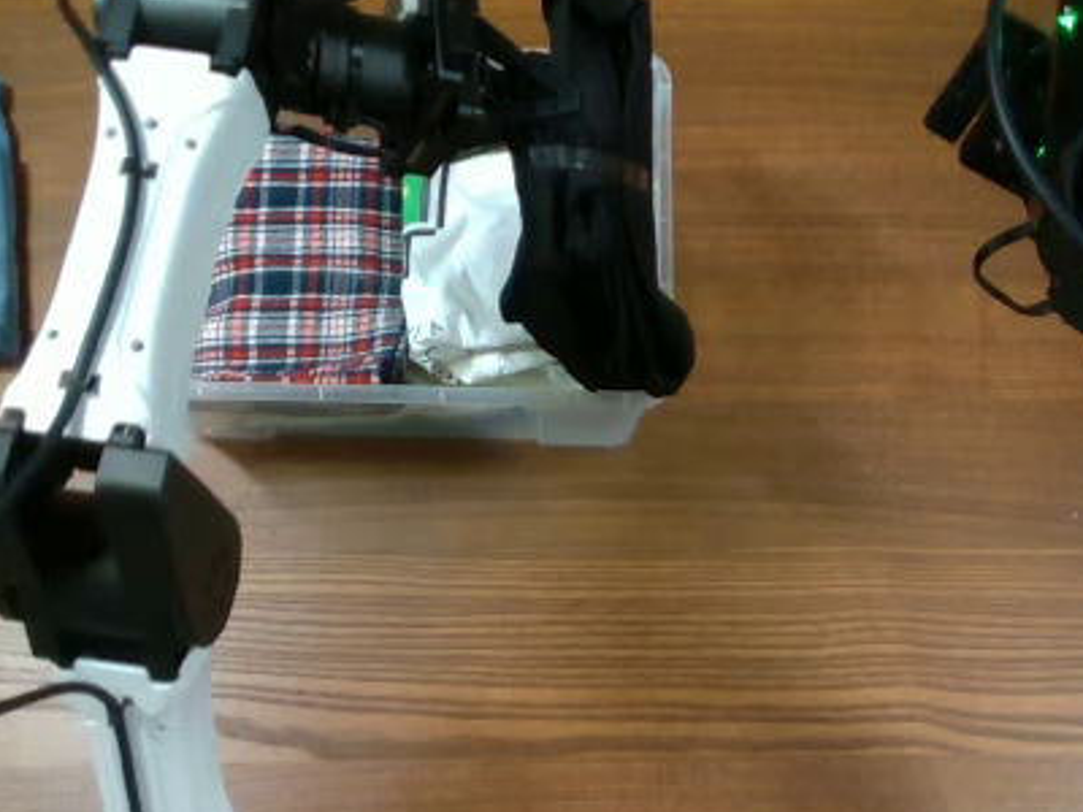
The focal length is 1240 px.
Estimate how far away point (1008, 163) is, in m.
0.614
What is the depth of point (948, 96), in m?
0.623
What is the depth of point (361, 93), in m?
0.639
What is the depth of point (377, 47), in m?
0.635
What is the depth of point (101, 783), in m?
0.607
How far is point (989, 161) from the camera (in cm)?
61.5
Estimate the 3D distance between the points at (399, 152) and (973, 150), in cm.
30.3
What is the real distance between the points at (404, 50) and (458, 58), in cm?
3.4
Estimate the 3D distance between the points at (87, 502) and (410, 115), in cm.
26.6
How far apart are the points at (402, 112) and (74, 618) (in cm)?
30.8
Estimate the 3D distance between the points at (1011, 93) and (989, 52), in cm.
2.7
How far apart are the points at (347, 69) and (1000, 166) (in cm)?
33.2
